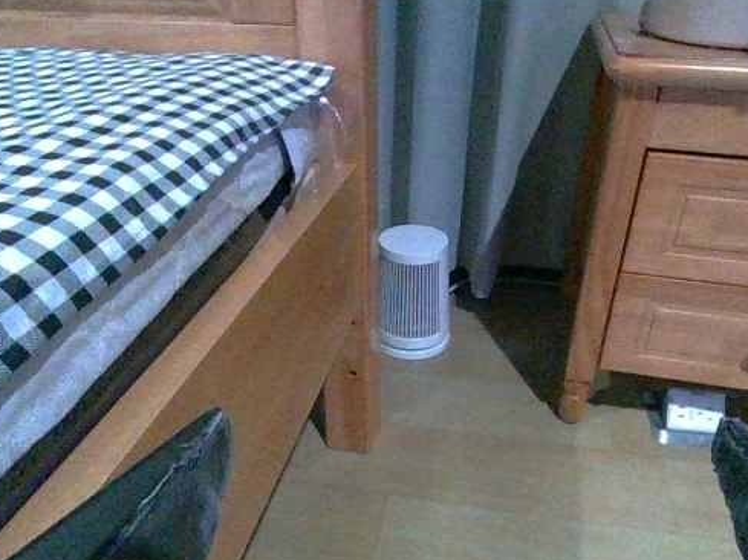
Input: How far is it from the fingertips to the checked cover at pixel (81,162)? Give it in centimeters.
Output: Approximately 27.2 centimeters.
